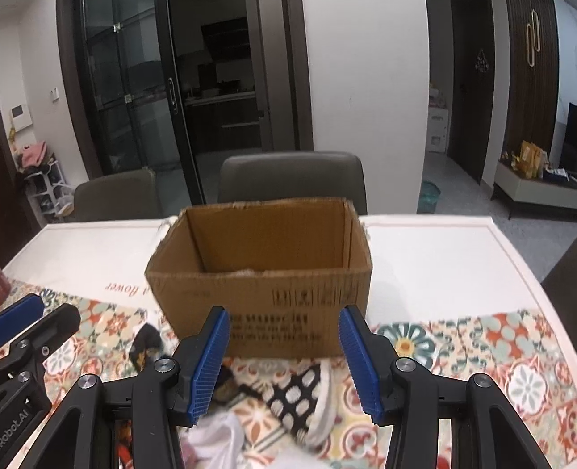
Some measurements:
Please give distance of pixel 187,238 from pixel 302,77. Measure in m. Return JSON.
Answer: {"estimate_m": 1.089}
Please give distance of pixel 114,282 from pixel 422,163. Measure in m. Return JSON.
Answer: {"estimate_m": 1.427}
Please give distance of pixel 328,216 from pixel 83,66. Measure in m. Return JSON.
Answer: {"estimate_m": 1.945}
